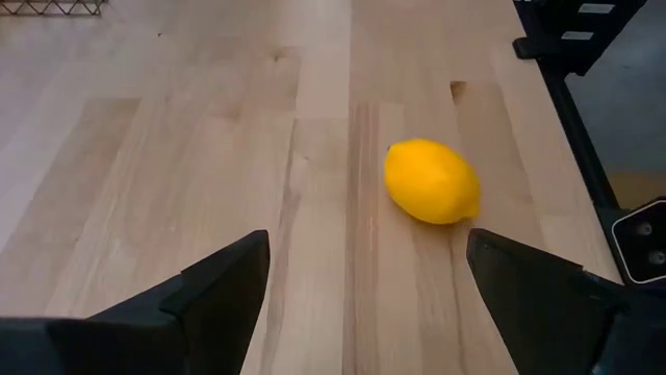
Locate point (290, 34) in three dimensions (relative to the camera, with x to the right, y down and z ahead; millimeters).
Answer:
(-47, -163, 351)

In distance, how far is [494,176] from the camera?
0.263 meters

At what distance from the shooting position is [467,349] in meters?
0.199

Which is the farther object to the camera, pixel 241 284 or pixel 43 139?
pixel 43 139

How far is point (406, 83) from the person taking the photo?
1.033ft

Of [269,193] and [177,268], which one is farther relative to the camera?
[269,193]

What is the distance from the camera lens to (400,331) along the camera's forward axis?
20.3 centimetres

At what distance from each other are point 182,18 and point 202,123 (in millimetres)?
162

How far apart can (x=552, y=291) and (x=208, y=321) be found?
0.235 ft

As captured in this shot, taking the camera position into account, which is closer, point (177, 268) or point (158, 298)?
point (158, 298)

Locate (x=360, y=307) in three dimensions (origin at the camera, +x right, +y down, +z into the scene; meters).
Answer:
(0.015, 0.073, 0.210)

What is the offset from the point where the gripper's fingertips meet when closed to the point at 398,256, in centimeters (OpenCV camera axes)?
(3.2, 2.5, 11.8)

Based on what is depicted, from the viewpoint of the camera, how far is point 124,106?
0.297m

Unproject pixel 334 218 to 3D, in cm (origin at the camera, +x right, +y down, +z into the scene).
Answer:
(-0.1, 1.9, 24.2)

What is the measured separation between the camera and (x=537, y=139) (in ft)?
0.928

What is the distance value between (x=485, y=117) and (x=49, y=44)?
0.434 meters

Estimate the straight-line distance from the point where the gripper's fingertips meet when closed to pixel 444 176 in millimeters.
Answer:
115

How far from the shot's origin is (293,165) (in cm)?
26.6

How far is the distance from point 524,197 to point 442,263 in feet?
0.287

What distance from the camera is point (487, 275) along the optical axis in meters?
0.094

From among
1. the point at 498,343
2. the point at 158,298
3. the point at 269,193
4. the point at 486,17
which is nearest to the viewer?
the point at 158,298

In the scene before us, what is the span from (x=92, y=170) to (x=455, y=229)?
0.280 metres

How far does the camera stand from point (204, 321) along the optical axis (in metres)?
0.068

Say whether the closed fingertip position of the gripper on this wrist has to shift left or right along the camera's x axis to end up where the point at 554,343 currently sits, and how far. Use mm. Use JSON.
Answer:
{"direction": "right", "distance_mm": 35}

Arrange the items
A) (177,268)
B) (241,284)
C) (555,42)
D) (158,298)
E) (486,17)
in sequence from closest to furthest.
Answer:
1. (158,298)
2. (241,284)
3. (177,268)
4. (555,42)
5. (486,17)

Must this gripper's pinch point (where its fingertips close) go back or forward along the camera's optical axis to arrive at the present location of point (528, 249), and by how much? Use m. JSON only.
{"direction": "back", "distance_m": 0.023}

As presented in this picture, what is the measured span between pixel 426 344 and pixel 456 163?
0.365ft
